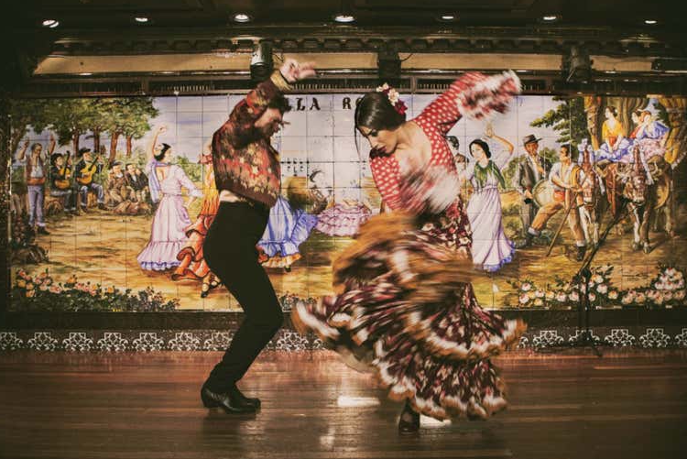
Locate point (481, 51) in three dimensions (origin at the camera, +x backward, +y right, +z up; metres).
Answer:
(-5.76, 1.39, 1.79)

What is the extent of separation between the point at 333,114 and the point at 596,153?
2.64 m

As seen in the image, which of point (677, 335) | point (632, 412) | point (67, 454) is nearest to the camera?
point (67, 454)

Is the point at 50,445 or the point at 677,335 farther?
the point at 677,335

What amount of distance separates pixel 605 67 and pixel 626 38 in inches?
12.5

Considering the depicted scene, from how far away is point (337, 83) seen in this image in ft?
18.6

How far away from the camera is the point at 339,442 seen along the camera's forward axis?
240 centimetres

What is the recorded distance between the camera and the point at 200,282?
18.7 feet

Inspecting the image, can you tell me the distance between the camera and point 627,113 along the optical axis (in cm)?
567

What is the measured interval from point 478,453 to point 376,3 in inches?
163

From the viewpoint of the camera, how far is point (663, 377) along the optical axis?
3.86 m

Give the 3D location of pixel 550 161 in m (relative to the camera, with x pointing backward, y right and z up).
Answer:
(-5.64, 2.05, 0.67)

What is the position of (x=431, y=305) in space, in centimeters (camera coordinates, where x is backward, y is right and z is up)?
(-240, 37, -32)

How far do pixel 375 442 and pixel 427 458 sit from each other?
29 centimetres

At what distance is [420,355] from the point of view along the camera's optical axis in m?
2.42

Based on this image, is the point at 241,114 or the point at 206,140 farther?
the point at 206,140

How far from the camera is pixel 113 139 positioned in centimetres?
575

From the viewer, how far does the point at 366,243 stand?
2476 mm

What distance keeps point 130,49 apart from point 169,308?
263cm

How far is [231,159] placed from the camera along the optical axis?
3.00 m

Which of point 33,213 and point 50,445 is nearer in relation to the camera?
point 50,445

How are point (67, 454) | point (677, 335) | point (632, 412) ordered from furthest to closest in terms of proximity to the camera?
point (677, 335)
point (632, 412)
point (67, 454)

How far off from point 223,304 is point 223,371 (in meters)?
2.79
